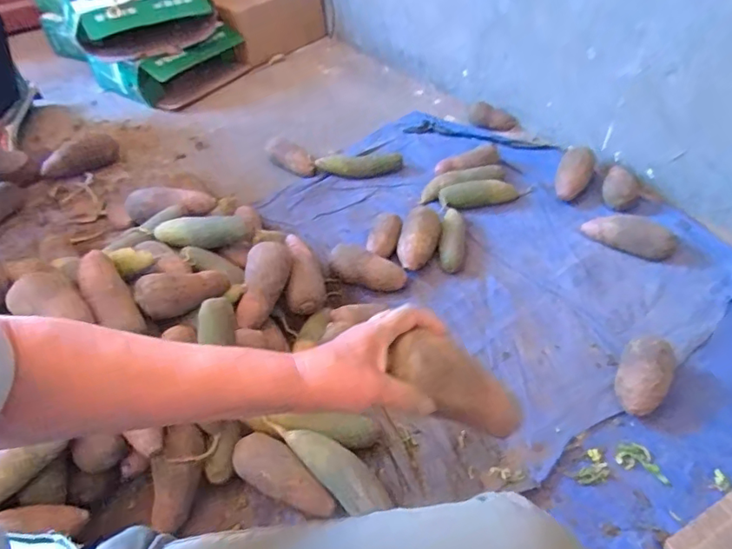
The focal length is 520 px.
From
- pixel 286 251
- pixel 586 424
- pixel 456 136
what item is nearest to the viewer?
pixel 586 424

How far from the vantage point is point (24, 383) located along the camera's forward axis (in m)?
0.330

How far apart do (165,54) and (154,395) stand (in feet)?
4.164

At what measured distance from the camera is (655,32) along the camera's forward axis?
1.005 metres

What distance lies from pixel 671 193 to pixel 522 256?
0.365 m

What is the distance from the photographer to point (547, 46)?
3.971 feet

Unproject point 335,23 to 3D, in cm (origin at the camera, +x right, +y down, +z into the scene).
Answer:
(-9.5, -78.5, 163.3)

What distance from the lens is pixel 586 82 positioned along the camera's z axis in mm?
1160

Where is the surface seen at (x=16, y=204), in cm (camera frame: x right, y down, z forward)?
(-76.1, -15.2, 113.5)

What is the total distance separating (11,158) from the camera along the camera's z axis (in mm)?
1178

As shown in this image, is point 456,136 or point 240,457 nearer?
point 240,457

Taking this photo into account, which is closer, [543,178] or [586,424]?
[586,424]

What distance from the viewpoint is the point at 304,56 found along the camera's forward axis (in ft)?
5.459

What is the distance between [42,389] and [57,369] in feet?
0.054

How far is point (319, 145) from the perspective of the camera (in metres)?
1.506

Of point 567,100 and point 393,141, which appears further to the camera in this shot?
point 393,141

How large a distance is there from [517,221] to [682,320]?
0.368m

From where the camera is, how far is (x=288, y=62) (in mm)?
1648

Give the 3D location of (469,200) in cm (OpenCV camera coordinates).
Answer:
(23.0, -16.6, 116.1)

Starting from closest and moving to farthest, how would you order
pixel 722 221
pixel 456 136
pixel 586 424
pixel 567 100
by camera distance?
pixel 586 424 < pixel 722 221 < pixel 567 100 < pixel 456 136

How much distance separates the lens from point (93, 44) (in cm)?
126.8

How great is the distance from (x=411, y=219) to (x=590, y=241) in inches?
14.77

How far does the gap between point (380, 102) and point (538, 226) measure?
626 millimetres
